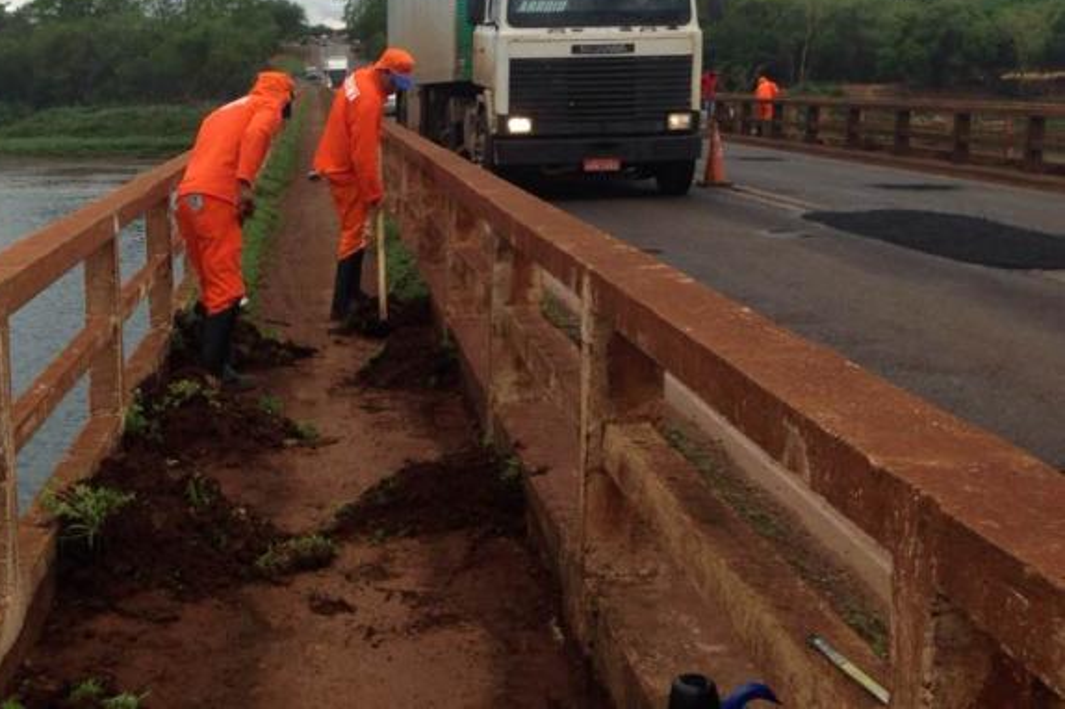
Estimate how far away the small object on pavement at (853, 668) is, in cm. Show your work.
Edge pixels: (810, 637), (889, 701)
Actual size ≈ 16.7 cm
Size in pixels = √((889 - 810)² + (701 - 637)²) = 102 px
Focal length ≈ 1350 px
Distance from the camera = focal length × actual size / size in pixels = 1350 × 16.7 / 102 = 221.0 cm
